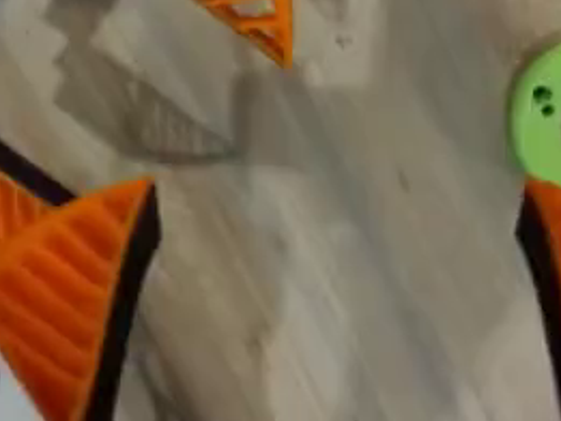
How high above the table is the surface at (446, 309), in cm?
0

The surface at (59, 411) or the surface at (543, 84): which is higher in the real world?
surface at (59, 411)

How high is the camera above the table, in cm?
42

